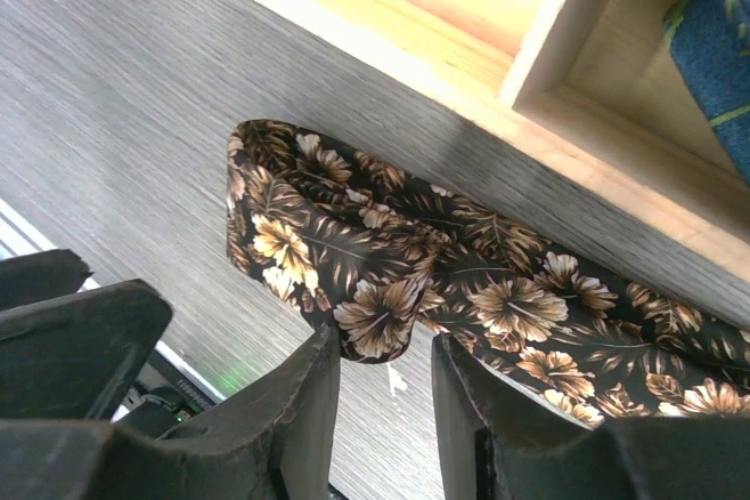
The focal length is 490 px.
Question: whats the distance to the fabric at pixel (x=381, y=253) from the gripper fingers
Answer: roughly 2.9 cm

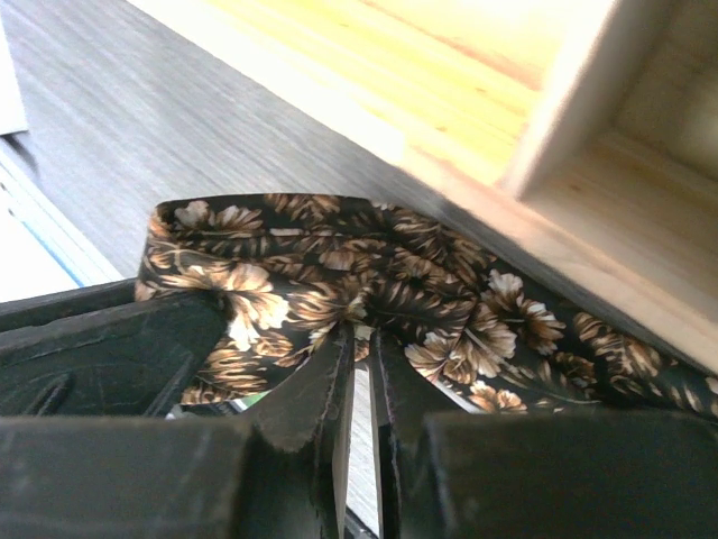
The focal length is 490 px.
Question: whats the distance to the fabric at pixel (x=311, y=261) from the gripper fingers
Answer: roughly 3.5 cm

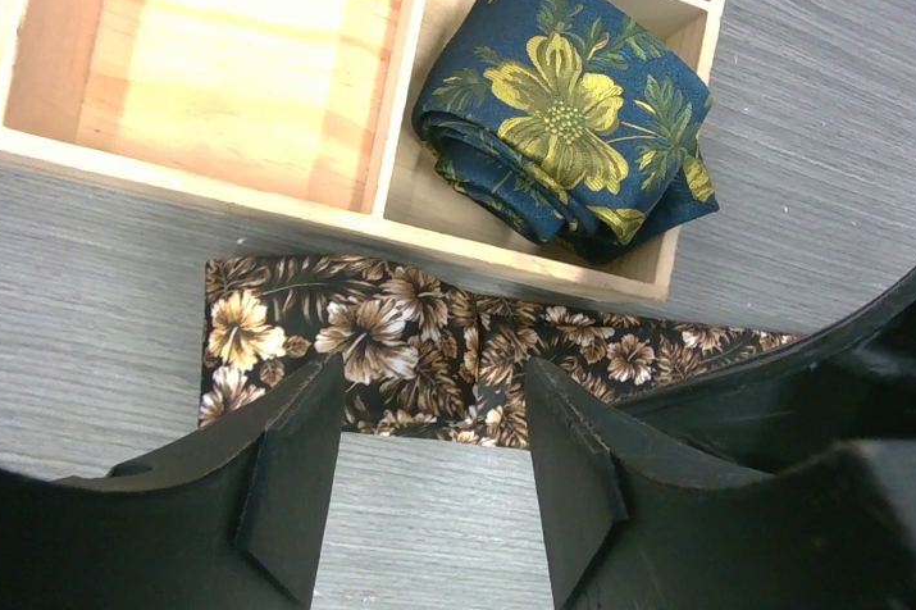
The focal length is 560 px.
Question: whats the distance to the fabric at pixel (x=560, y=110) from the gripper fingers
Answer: roughly 8.9 cm

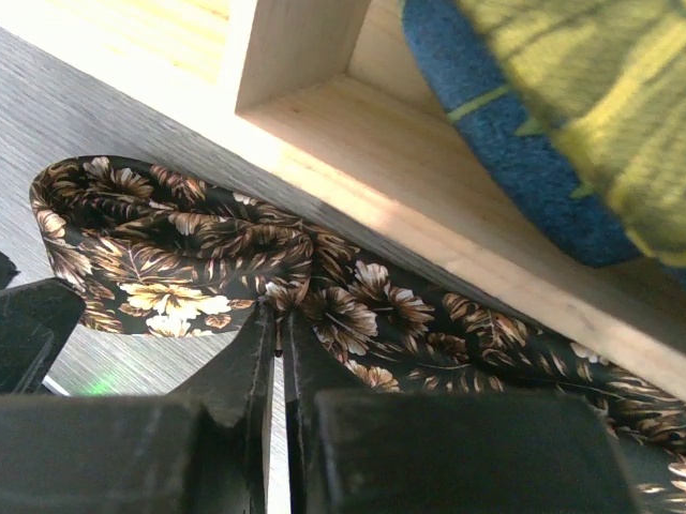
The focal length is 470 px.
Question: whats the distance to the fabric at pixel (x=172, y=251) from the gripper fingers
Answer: roughly 4.1 cm

